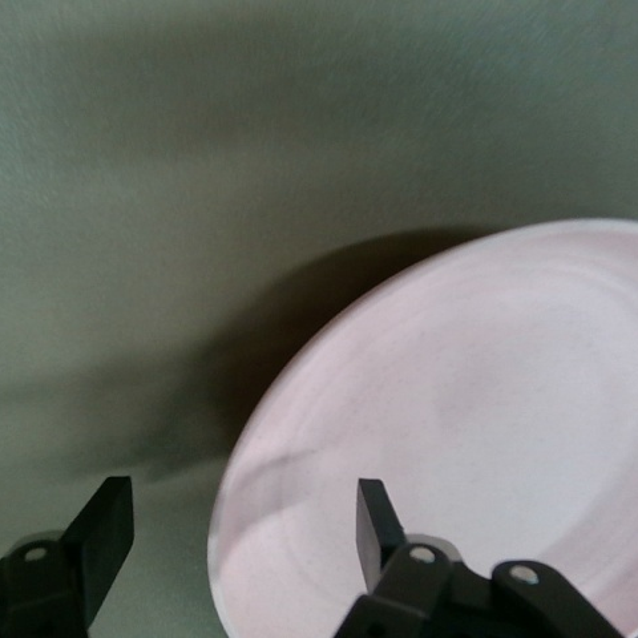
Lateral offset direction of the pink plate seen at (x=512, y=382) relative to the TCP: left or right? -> right
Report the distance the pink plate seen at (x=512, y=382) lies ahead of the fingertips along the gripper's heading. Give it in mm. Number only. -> 18
